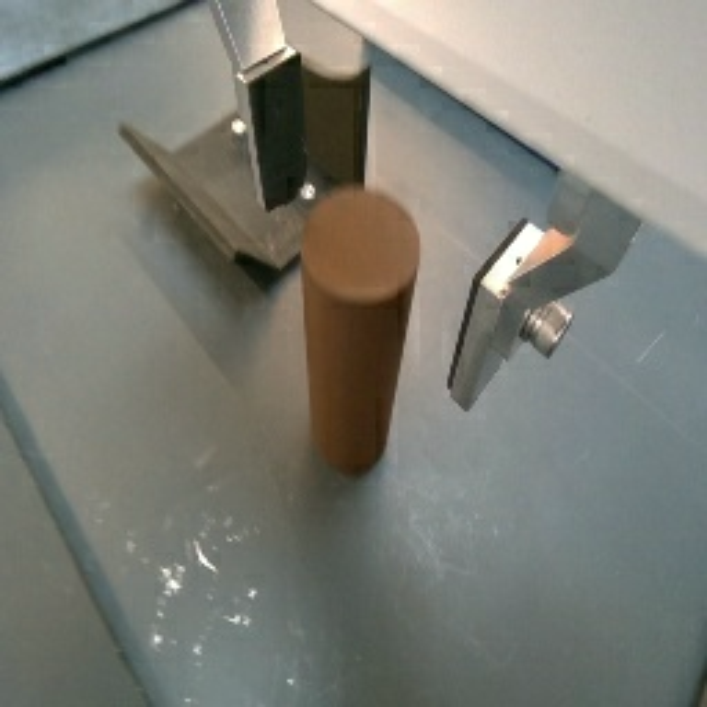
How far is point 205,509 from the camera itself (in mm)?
205

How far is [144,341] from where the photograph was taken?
0.809 ft

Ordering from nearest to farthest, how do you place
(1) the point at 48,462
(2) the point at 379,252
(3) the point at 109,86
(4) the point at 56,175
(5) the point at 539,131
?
1. (5) the point at 539,131
2. (2) the point at 379,252
3. (1) the point at 48,462
4. (4) the point at 56,175
5. (3) the point at 109,86

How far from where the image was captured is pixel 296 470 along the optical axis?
21.5 centimetres

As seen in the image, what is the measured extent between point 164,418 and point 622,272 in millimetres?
289

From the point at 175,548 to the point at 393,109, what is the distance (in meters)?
0.29

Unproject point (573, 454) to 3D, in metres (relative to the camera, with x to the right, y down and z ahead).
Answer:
(0.118, 0.039, 0.222)

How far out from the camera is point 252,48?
0.413 ft

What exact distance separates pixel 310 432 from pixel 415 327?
0.08 meters

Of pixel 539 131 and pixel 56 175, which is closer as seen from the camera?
pixel 539 131

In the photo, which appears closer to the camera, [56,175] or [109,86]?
[56,175]

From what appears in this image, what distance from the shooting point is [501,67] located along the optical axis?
0.232 feet

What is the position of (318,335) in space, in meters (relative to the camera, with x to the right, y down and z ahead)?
(-0.009, -0.005, 0.152)

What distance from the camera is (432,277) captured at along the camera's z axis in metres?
0.27

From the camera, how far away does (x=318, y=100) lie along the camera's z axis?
0.28 meters

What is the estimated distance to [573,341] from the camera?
0.834ft

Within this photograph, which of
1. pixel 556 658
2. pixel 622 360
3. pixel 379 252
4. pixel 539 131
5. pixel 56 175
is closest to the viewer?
pixel 539 131

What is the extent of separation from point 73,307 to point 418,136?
257 millimetres

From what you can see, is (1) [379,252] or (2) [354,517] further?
(2) [354,517]

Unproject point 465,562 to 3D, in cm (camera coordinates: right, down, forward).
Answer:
(5.5, 7.2, 19.7)

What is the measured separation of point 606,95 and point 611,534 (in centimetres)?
19.3

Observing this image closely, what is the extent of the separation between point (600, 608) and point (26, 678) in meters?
0.23

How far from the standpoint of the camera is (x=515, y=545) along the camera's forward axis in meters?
0.20
